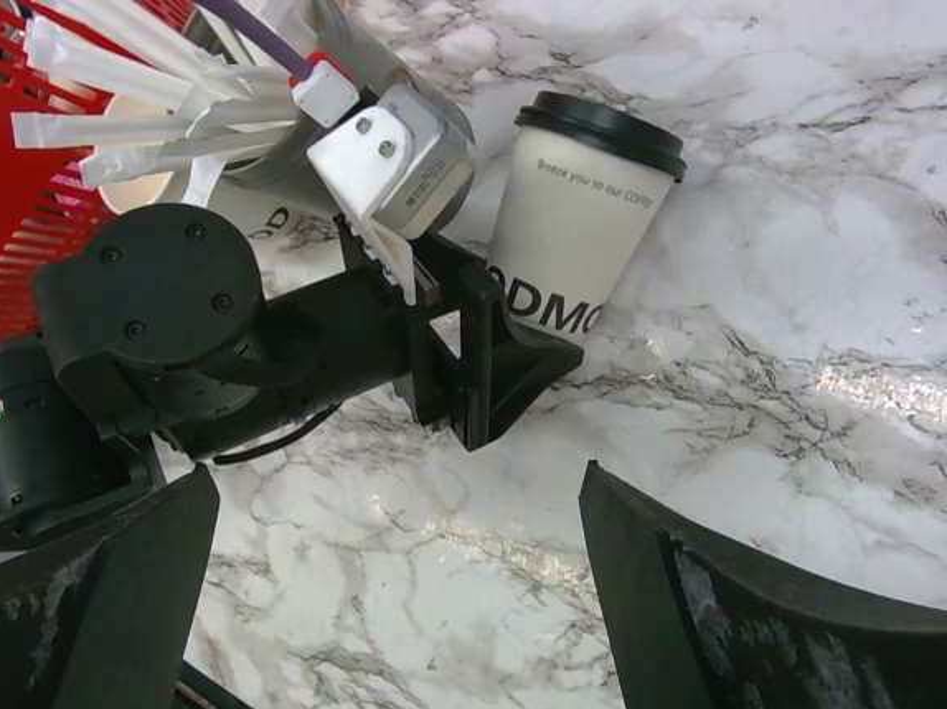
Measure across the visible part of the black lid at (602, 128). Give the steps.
Physical span ≈ 7.5 cm
Endpoints: (532, 104), (681, 157)
Apparent span = √((681 - 532)² + (157 - 104)²) = 158 px
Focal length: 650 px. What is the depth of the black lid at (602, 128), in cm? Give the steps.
Distance = focal length · physical span / apparent span = 650 · 7.5 / 158 = 30.9 cm
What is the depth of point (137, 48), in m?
0.318
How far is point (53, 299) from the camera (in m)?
0.194
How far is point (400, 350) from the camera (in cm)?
28.8
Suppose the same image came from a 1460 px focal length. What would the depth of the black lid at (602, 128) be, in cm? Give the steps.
Distance = focal length · physical span / apparent span = 1460 · 7.5 / 158 = 69.3 cm
